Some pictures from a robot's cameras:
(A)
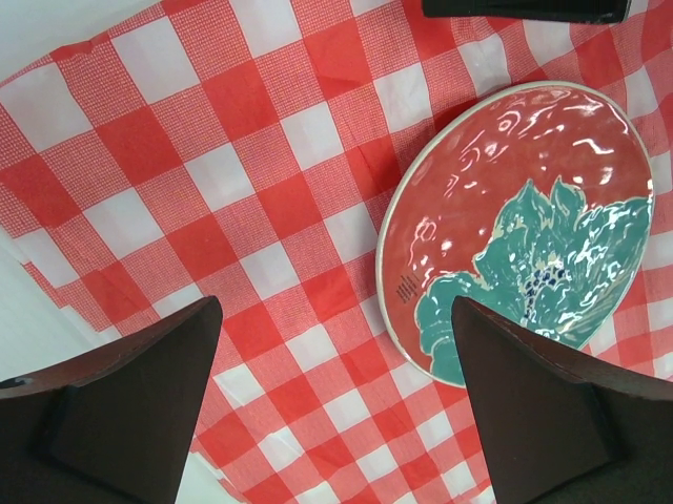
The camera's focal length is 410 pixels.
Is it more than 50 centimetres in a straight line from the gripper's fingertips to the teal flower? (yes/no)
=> no
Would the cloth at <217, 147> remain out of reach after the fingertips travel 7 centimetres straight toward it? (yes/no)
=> yes
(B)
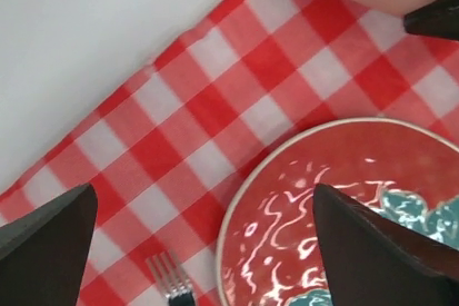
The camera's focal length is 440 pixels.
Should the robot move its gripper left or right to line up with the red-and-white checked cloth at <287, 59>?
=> right
